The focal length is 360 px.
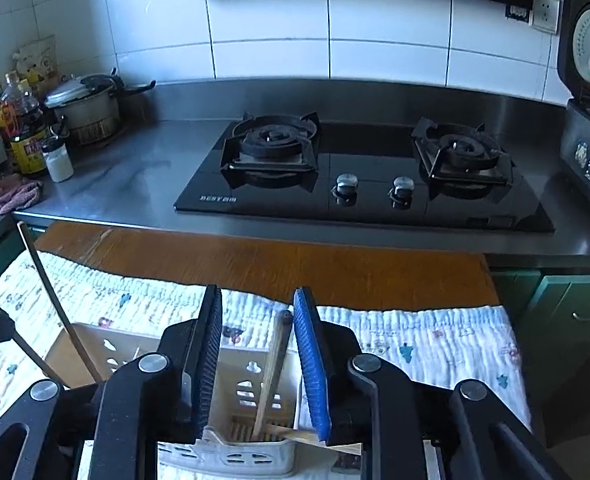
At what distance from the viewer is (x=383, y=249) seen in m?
0.545

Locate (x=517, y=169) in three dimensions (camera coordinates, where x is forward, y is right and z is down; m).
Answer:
(0.752, 0.553, -0.156)

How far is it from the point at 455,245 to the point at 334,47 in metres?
0.613

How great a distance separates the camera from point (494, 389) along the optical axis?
343 millimetres

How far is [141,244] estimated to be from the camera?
1.828 feet

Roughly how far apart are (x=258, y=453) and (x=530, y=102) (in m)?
1.077

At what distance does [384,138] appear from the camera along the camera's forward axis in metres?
0.876

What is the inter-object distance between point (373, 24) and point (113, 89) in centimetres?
74.6

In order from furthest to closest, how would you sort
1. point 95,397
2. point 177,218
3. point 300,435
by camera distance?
point 177,218 → point 300,435 → point 95,397

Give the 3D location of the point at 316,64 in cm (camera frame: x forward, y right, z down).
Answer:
(89.5, 6.8, -47.0)

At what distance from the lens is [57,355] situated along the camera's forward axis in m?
0.235

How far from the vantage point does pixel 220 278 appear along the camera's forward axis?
50.0 centimetres

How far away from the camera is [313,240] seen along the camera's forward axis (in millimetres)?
587

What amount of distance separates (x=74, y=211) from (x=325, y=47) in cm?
74.4

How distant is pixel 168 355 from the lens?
0.081 m

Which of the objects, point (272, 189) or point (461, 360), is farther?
point (272, 189)

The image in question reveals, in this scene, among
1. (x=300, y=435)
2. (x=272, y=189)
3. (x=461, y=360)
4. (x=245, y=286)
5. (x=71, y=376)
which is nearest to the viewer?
(x=300, y=435)

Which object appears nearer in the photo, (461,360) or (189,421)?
(189,421)

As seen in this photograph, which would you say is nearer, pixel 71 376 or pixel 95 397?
pixel 95 397

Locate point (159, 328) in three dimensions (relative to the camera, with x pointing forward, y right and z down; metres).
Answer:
(0.424, -0.168, 0.114)

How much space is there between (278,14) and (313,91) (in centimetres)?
23.2

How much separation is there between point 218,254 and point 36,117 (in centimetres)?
67.6

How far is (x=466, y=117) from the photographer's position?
0.894 m
